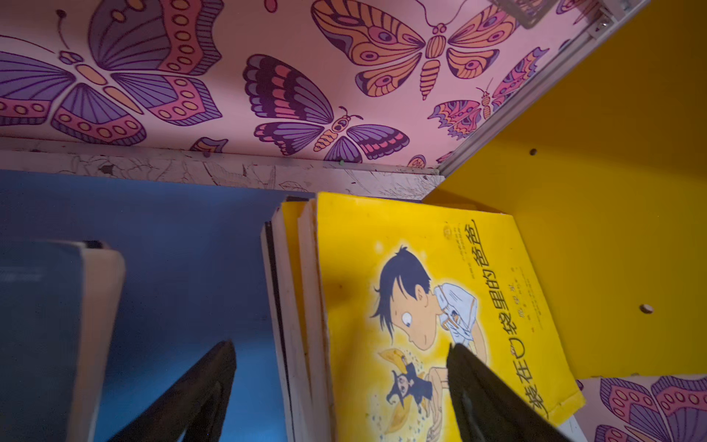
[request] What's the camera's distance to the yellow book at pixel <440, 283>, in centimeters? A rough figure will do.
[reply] about 16 centimeters
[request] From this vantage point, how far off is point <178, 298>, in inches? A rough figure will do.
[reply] about 6 inches
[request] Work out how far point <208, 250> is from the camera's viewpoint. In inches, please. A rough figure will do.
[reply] about 7 inches
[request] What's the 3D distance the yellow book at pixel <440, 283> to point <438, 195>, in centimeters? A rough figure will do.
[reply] about 17 centimeters
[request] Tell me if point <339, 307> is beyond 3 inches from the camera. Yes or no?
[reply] yes
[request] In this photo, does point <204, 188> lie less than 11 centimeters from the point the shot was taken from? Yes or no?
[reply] no
